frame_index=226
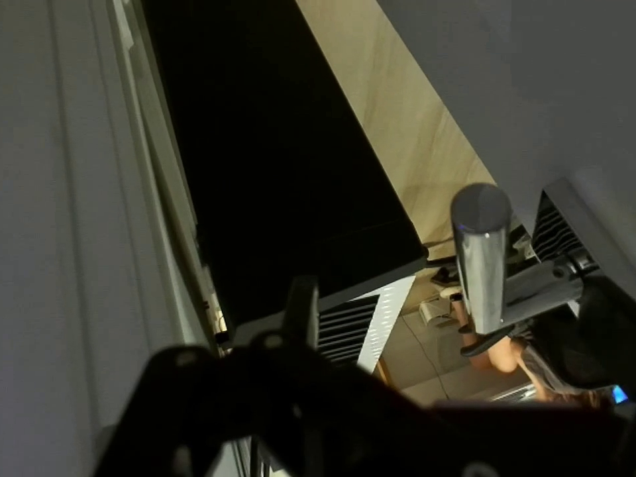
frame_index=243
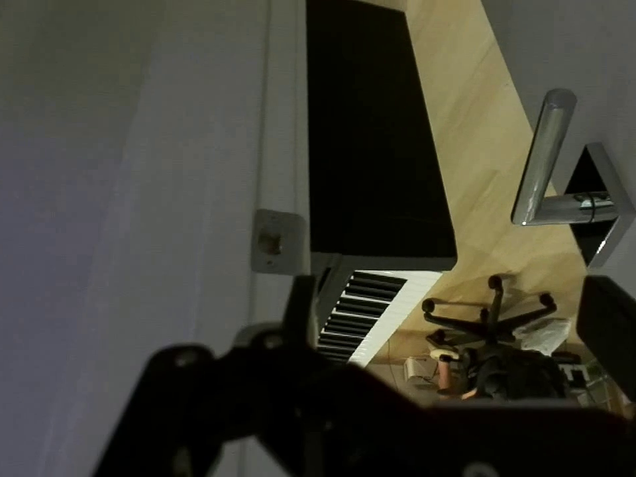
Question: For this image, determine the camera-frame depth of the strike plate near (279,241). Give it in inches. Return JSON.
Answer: {"estimate_in": 14.2}

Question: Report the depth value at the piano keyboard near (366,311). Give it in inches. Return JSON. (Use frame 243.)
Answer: {"estimate_in": 35.1}

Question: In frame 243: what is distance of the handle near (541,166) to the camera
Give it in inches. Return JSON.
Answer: {"estimate_in": 11.5}

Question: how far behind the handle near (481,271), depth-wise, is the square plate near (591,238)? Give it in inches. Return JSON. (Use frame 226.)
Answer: {"estimate_in": 1.8}

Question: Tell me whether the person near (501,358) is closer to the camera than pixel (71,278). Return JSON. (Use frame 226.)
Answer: {"estimate": false}

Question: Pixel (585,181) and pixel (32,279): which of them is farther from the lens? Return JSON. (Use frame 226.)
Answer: {"estimate": "pixel (32,279)"}

